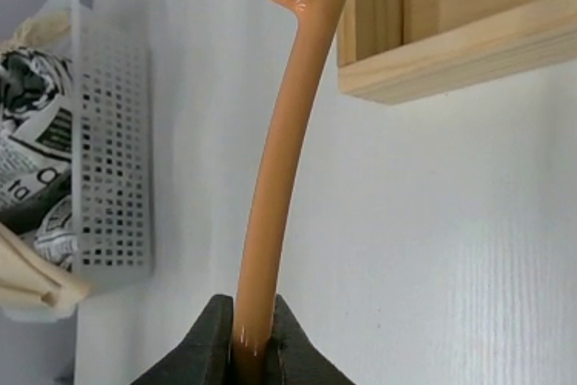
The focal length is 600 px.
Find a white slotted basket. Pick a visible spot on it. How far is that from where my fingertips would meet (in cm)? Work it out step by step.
Where the fingertips would meet: pixel (248, 306), depth ≈ 14.9 cm
White slotted basket: pixel (112, 120), depth ≈ 62.7 cm
Forward = object depth − fingertip depth = 62.7 − 14.9 = 47.8 cm
Right of the fingertips ≈ -15.4 cm
Down from the fingertips ≈ -12.9 cm
Distance = √(forward² + right² + down²) = √(47.8² + (-15.4)² + (-12.9)²) = 51.8 cm
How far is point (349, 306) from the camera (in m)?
0.429
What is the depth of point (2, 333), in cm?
85.3
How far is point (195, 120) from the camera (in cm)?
60.7
